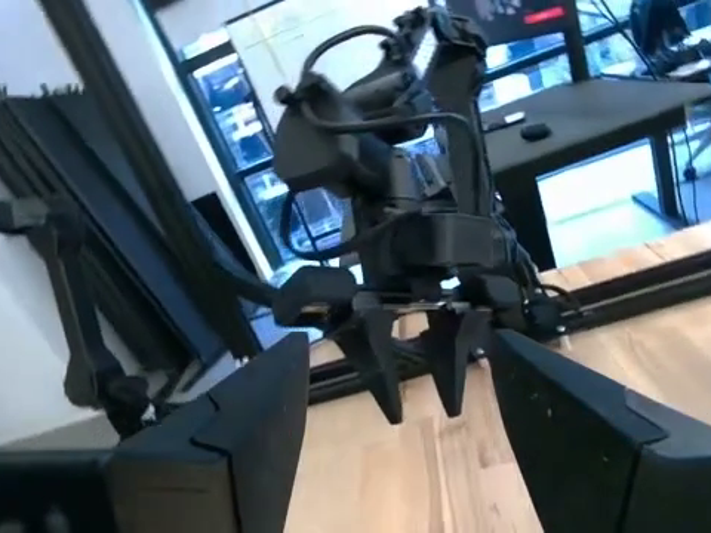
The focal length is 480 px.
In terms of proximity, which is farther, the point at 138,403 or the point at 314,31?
the point at 314,31

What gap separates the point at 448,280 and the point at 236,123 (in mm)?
3581

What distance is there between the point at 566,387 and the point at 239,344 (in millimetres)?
639

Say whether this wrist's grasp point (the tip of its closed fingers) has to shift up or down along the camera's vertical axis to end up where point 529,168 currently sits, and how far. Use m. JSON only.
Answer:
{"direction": "up", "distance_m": 0.211}

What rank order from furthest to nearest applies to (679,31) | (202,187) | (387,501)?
(202,187), (679,31), (387,501)

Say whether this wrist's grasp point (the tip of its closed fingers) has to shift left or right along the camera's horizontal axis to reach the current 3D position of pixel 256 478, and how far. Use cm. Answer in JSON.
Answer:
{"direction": "left", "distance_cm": 2.6}

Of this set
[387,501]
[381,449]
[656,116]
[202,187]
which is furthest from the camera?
[202,187]

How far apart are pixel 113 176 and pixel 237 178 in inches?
41.24

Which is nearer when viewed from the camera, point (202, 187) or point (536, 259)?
point (536, 259)

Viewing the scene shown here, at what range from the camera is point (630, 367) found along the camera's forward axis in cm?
54.5

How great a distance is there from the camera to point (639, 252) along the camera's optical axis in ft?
2.407

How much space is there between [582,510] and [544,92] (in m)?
1.529

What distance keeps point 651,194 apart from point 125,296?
316.6 centimetres

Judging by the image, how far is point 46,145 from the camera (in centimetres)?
253.2

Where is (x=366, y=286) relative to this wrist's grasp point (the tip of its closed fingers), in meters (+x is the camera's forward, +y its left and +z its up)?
(0.214, 0.004, 0.006)

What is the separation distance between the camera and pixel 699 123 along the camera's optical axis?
281.3cm

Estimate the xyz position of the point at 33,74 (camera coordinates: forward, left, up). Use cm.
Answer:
(260.3, 175.4, 104.4)

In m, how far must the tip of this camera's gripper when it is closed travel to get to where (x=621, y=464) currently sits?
0.054

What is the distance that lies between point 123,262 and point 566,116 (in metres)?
2.488

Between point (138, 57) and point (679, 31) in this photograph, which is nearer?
point (679, 31)

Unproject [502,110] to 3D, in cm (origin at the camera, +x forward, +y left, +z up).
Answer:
(135.3, -41.6, 44.1)

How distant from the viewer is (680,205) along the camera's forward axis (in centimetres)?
259.9

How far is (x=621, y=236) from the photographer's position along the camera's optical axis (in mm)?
2629

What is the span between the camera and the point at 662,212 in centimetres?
263.4

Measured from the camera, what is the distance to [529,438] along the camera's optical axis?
0.086 m

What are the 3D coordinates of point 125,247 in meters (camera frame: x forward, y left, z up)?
(2.782, 1.335, 0.107)

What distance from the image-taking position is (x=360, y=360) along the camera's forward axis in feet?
1.052
